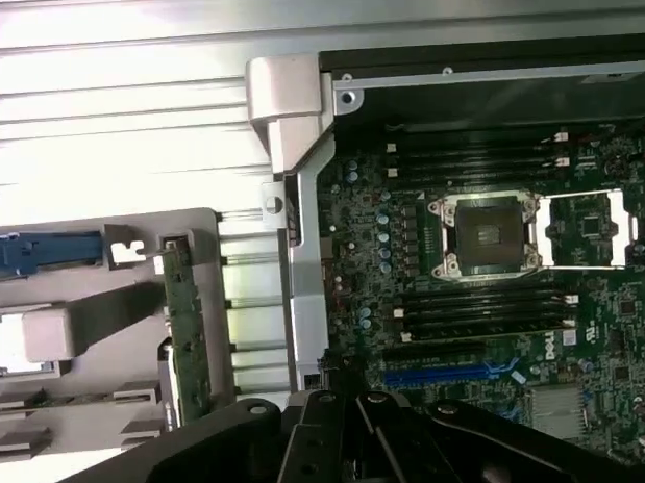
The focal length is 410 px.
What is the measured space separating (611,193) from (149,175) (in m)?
0.38

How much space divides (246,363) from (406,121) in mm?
251

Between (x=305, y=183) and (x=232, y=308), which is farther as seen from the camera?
(x=232, y=308)

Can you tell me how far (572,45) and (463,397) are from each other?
0.926ft

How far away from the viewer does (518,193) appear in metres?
0.35

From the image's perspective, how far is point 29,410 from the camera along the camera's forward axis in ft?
1.11

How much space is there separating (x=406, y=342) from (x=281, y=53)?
0.28m

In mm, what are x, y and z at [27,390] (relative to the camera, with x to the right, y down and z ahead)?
(-263, 133, 358)

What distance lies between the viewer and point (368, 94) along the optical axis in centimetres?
21.0

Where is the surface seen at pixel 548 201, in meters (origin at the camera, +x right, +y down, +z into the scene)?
(0.189, -0.034, 0.342)

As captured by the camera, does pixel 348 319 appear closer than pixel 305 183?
No

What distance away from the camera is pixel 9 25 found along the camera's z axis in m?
0.36

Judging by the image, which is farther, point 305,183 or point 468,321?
point 468,321

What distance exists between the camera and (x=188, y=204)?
368 mm

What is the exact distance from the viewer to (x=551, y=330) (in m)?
0.35

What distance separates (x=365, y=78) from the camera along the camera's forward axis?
20.1 centimetres

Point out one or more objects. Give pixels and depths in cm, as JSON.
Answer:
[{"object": "gpu", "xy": [184, 325], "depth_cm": 30.6}]

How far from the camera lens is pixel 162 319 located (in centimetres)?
36.4
